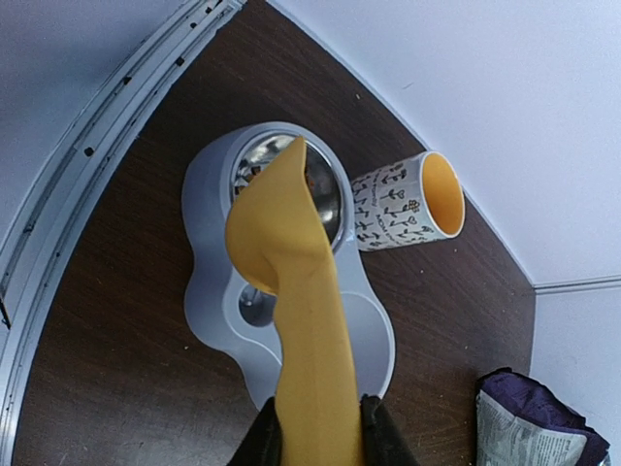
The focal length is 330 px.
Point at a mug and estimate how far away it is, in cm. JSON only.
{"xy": [408, 203], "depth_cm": 28.4}
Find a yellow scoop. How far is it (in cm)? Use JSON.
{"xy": [278, 248], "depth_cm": 12.5}
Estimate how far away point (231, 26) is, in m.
0.31
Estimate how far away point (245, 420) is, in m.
0.26
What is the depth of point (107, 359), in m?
0.20
